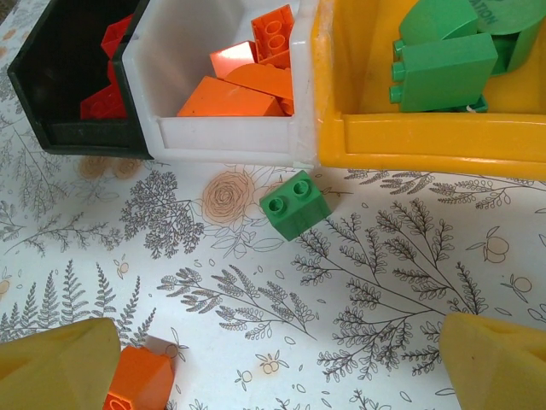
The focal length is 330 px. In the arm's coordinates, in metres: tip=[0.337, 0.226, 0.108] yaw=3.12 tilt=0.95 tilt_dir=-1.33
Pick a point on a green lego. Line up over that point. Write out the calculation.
Green lego: at (294, 207)
Going straight down, the gripper lands at: (341, 349)
Gap right in the image ≈ -0.012 m
Gap up in the image ≈ 0.069 m
Image right, in the arm's axes = (cos(yaw), sin(yaw)) = (cos(3.12), sin(3.12)) = (-1.000, 0.022)
Image up, in the arm's axes = (-sin(yaw), cos(yaw)) = (-0.022, -1.000)
Move = gap right × image right + gap up × image up = -0.012 × (-1.000, 0.022) + 0.069 × (-0.022, -1.000) = (0.010, -0.069) m
New position = tip + move = (0.337, 0.226) + (0.010, -0.069) = (0.347, 0.157) m
Distance to move = √(0.010² + (-0.069)²) = 0.070 m
Already lined up (within 0.02 m)? 0.070 ≥ 0.02, so no
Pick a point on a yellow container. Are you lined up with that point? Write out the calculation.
Yellow container: at (363, 131)
Going straight down, the gripper lands at: (341, 349)
Gap right in the image ≈ 0.030 m
Gap up in the image ≈ 0.097 m
Image right, in the arm's axes = (cos(yaw), sin(yaw)) = (cos(3.12), sin(3.12)) = (-1.000, 0.022)
Image up, in the arm's axes = (-sin(yaw), cos(yaw)) = (-0.022, -1.000)
Move = gap right × image right + gap up × image up = 0.030 × (-1.000, 0.022) + 0.097 × (-0.022, -1.000) = (-0.032, -0.096) m
New position = tip + move = (0.337, 0.226) + (-0.032, -0.096) = (0.305, 0.130) m
Distance to move = √((-0.032)² + (-0.096)²) = 0.101 m
Lined up (within 0.02 m)? 0.101 ≥ 0.02, so no
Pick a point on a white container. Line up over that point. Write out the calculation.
White container: at (177, 34)
Going straight down, the gripper lands at: (341, 349)
Gap right in the image ≈ -0.079 m
Gap up in the image ≈ 0.198 m
Image right, in the arm's axes = (cos(yaw), sin(yaw)) = (cos(3.12), sin(3.12)) = (-1.000, 0.022)
Image up, in the arm's axes = (-sin(yaw), cos(yaw)) = (-0.022, -1.000)
Move = gap right × image right + gap up × image up = -0.079 × (-1.000, 0.022) + 0.198 × (-0.022, -1.000) = (0.075, -0.200) m
New position = tip + move = (0.337, 0.226) + (0.075, -0.200) = (0.412, 0.026) m
Distance to move = √(0.075² + (-0.200)²) = 0.214 m
Already lined up (within 0.02 m)? 0.214 ≥ 0.02, so no
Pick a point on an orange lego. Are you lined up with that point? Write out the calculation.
Orange lego: at (271, 29)
Going straight down, the gripper lands at: (341, 349)
Gap right in the image ≈ -0.023 m
Gap up in the image ≈ 0.222 m
Image right, in the arm's axes = (cos(yaw), sin(yaw)) = (cos(3.12), sin(3.12)) = (-1.000, 0.022)
Image up, in the arm's axes = (-sin(yaw), cos(yaw)) = (-0.022, -1.000)
Move = gap right × image right + gap up × image up = -0.023 × (-1.000, 0.022) + 0.222 × (-0.022, -1.000) = (0.018, -0.223) m
New position = tip + move = (0.337, 0.226) + (0.018, -0.223) = (0.355, 0.003) m
Distance to move = √(0.018² + (-0.223)²) = 0.224 m
Lined up (within 0.02 m)? 0.224 ≥ 0.02, so no
